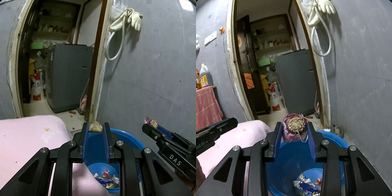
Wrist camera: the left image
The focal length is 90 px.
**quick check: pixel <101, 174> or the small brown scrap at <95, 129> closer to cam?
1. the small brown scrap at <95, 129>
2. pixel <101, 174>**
1

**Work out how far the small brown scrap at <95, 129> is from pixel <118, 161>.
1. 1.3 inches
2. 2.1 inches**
2

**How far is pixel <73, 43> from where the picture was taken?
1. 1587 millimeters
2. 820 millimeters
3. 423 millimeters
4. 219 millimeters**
1

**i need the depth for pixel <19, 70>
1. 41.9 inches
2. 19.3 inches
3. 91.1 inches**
2

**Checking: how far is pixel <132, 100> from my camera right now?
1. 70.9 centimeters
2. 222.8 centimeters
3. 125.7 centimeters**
1

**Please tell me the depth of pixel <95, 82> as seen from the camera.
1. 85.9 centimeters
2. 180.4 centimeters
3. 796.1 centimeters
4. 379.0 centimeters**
1

